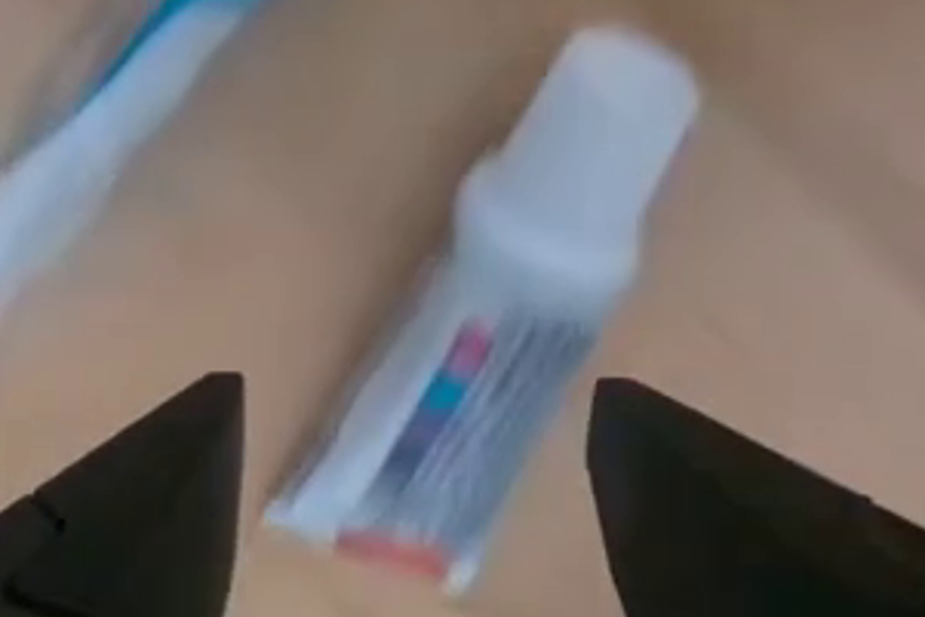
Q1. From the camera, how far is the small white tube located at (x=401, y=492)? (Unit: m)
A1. 0.153

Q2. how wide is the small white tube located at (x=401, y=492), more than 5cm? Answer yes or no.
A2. No

